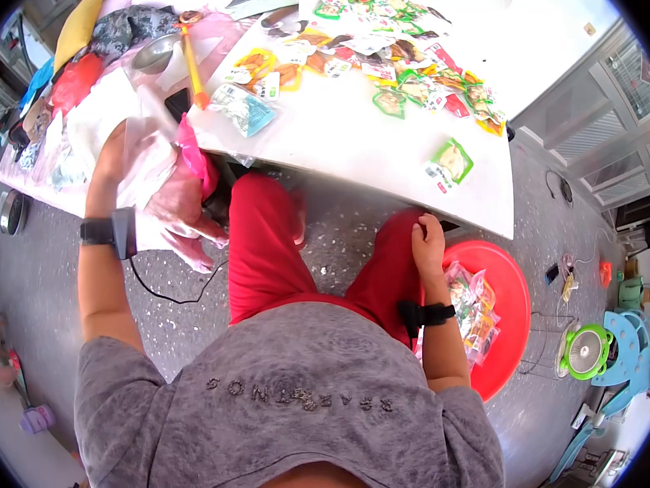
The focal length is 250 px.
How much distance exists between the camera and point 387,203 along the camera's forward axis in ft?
3.061

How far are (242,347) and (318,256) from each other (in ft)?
2.195

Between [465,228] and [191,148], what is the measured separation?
26.95 inches

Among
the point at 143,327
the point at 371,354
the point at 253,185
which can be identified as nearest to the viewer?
the point at 371,354

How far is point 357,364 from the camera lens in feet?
0.740

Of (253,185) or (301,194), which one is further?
(301,194)

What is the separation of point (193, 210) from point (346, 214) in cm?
56.1

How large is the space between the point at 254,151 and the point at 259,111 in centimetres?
9.1

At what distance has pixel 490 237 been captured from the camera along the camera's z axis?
0.977 meters

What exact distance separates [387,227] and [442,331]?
9.75 inches

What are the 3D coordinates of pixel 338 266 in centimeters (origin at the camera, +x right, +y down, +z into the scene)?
(4.8, 8.1, 89.1)

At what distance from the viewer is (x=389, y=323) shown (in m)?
0.448

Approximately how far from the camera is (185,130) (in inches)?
16.94

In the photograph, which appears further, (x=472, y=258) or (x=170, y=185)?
(x=472, y=258)

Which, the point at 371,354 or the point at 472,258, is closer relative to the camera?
the point at 371,354

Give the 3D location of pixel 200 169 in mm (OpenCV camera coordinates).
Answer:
(-257, -156, 454)

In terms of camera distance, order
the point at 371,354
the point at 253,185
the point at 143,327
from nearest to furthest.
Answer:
the point at 371,354, the point at 253,185, the point at 143,327

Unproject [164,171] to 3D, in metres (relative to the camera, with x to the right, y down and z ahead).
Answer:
(-0.350, -0.159, 0.446)

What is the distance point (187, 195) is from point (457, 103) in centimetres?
70.8

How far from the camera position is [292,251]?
1.608ft

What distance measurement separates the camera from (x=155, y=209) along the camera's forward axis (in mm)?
446

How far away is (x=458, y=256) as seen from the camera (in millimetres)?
895

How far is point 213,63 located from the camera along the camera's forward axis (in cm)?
49.8
